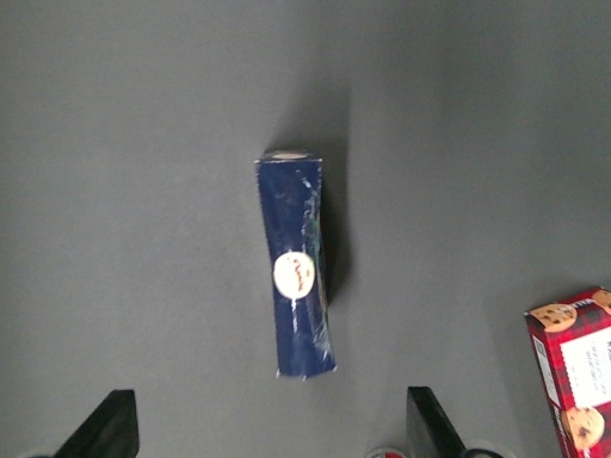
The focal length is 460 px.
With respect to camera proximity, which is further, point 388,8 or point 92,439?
point 388,8

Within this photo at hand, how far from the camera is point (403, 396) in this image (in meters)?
0.385

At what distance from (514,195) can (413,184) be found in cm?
8.0

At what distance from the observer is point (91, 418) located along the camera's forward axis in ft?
0.412

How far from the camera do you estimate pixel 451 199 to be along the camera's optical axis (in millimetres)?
360

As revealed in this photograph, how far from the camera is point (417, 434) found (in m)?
0.130

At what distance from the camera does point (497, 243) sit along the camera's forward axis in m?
0.365

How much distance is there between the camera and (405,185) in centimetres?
35.8

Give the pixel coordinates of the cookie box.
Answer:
(298, 271)

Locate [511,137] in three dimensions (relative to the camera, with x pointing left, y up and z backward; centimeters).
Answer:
(-15.6, 6.9, -35.2)

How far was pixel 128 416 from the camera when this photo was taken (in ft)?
0.459

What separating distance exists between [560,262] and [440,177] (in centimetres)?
11.9

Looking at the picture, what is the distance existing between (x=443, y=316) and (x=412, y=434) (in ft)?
0.828

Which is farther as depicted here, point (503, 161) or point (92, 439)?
point (503, 161)

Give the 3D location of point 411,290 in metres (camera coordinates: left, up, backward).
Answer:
(-0.085, -0.050, -0.372)

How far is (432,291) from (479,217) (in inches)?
2.70

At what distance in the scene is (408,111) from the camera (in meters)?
0.348
